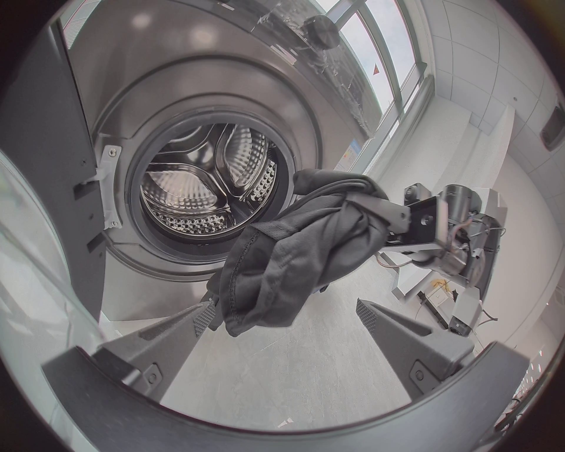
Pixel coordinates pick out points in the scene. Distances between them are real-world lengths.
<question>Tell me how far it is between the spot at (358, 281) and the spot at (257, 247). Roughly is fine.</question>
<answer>1455 mm</answer>
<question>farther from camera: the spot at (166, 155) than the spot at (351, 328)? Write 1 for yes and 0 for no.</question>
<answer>0</answer>
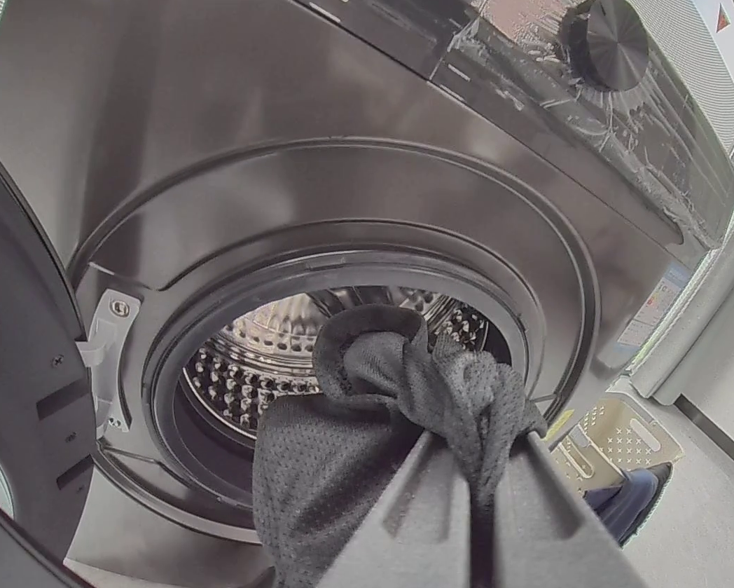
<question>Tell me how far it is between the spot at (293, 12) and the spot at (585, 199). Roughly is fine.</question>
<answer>213 mm</answer>
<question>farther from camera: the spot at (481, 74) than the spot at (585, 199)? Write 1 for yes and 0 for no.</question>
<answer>0</answer>
